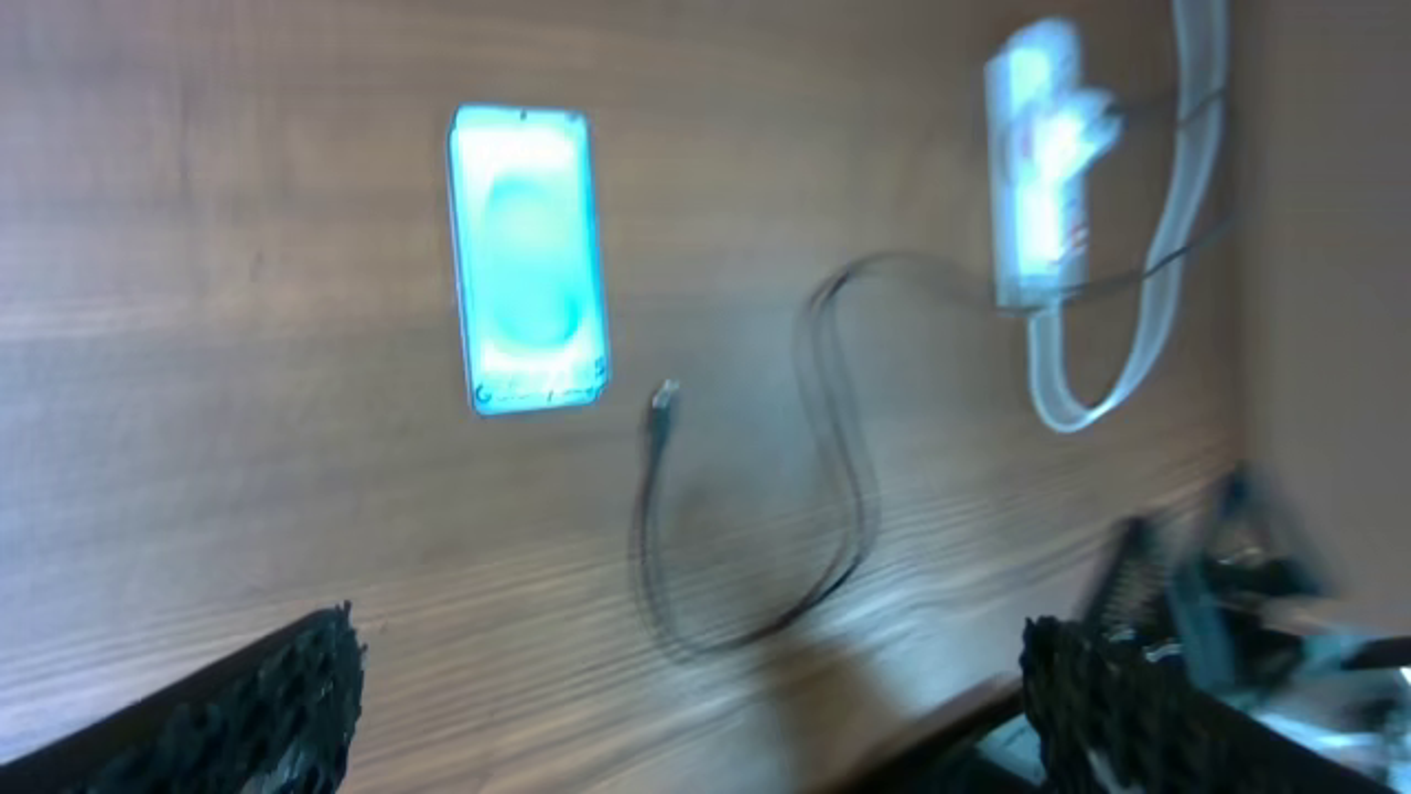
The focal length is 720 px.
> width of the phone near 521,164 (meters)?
0.074 m
